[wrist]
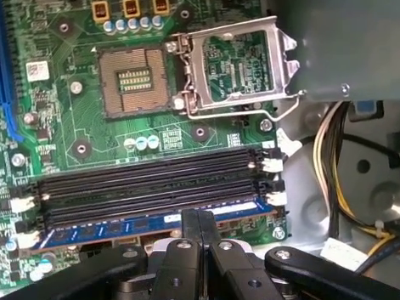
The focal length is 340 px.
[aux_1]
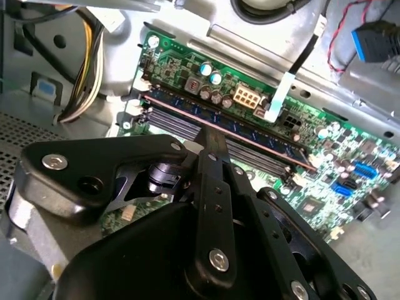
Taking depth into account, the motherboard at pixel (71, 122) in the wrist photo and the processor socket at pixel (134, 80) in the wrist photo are 5 centimetres apart.
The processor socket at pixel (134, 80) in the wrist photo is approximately 4 centimetres in width.
